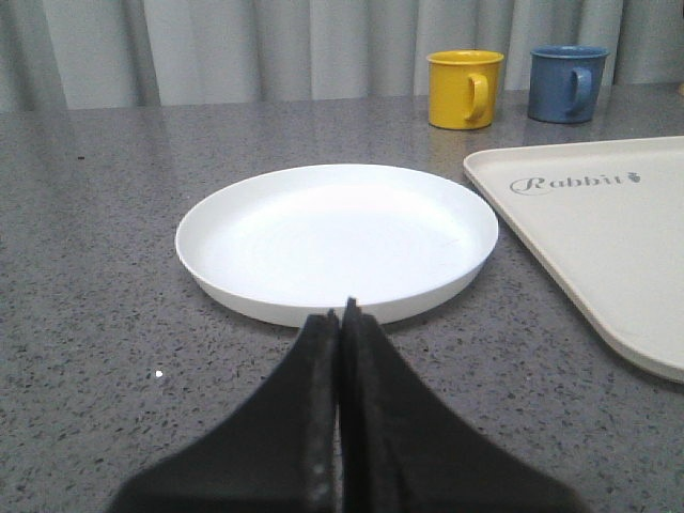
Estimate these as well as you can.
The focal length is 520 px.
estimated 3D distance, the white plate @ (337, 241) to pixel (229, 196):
9 centimetres.
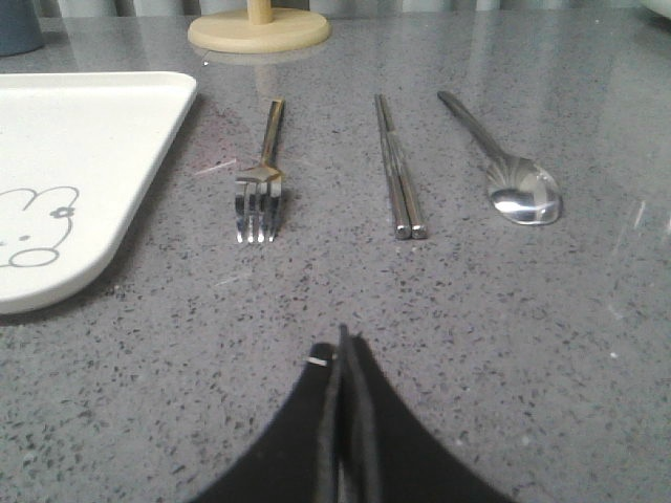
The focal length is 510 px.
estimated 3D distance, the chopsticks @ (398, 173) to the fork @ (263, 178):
7 centimetres.
